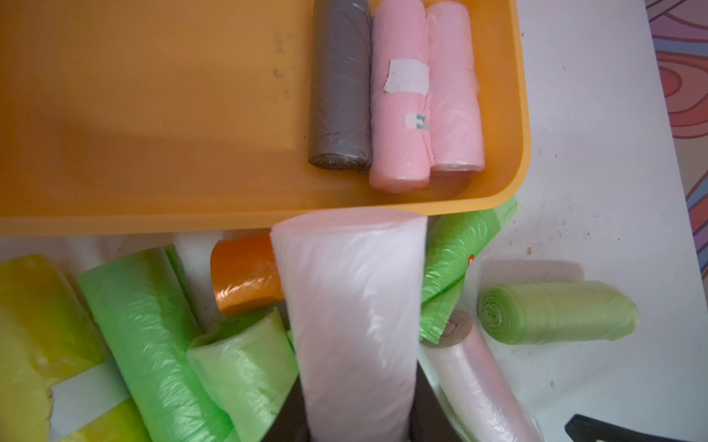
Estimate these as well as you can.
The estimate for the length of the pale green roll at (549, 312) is 15.9 centimeters.
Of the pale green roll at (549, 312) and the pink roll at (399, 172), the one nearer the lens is the pink roll.
